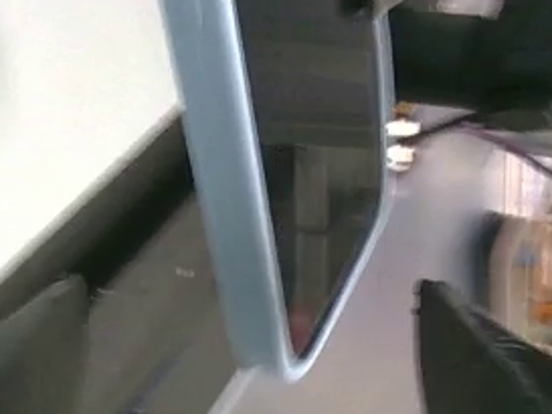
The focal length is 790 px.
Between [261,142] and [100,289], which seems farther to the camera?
[100,289]

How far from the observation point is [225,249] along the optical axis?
5.60 inches

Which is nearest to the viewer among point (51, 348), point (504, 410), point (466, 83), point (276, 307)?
point (504, 410)

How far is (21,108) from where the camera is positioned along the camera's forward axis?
0.276m

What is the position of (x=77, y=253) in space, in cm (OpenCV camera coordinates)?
(-8.0, 1.9, 31.6)

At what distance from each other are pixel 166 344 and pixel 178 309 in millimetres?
17

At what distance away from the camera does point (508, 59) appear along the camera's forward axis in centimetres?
47.8

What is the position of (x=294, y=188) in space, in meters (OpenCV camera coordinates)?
(0.003, -0.003, 0.150)

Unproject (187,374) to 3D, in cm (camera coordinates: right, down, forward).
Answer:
(-4.4, 8.3, 39.2)

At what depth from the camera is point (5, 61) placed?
0.873ft

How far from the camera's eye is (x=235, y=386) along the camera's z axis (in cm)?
44.0

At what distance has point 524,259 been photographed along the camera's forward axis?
92.7 centimetres

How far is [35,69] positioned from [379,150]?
0.139 meters

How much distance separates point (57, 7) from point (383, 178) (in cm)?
14.6

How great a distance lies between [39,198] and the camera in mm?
291

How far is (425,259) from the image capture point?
2.399ft

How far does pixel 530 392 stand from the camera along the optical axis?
3.56 inches

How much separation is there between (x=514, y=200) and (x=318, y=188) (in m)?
0.923

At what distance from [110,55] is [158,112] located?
4.1 cm

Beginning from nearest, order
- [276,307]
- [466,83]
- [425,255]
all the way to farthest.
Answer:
[276,307], [466,83], [425,255]

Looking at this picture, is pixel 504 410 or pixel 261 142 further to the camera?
pixel 261 142

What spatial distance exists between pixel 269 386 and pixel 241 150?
372 mm

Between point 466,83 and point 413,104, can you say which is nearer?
point 466,83
